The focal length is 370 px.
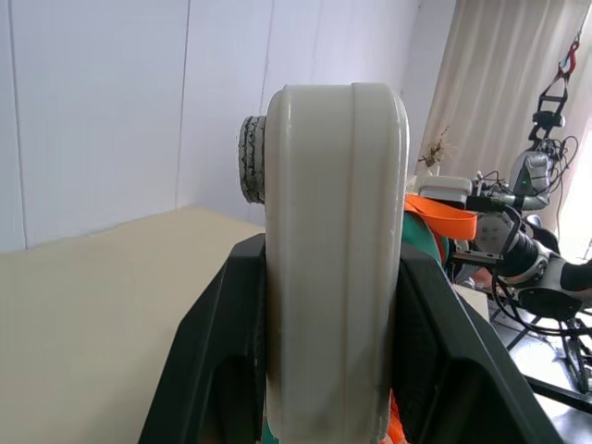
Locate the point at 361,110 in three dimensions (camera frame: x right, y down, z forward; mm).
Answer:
(12, -22, 70)

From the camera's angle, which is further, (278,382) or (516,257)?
(516,257)

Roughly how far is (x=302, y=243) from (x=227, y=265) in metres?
0.02

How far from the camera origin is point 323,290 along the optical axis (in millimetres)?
71

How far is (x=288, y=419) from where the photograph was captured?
7.7 cm

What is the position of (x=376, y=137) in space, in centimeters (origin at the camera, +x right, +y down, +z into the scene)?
(1.5, -1.6, 6.9)

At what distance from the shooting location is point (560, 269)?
42.5cm

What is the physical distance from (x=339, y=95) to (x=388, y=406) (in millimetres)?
67

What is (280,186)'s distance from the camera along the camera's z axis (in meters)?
0.07

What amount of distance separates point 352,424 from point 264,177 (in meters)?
0.06

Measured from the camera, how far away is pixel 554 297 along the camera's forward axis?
16.48 inches

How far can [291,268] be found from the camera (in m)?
0.07

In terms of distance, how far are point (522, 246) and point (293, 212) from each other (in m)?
0.43

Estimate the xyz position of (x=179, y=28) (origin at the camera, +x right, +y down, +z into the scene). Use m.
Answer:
(-0.270, -0.454, 0.840)

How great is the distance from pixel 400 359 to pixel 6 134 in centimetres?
80.2

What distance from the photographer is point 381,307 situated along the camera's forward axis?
7.1 cm

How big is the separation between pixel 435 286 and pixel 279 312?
0.03 meters

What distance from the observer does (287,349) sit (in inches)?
2.89

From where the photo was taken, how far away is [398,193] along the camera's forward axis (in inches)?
2.74

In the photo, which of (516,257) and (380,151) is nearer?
(380,151)

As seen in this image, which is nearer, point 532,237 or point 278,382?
point 278,382
